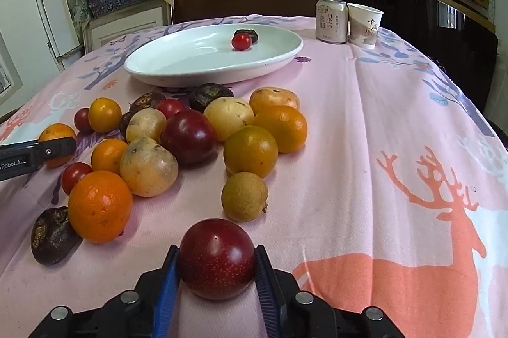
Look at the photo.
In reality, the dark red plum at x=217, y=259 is 1.4 inches wide.
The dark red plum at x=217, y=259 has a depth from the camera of 3.9 inches.
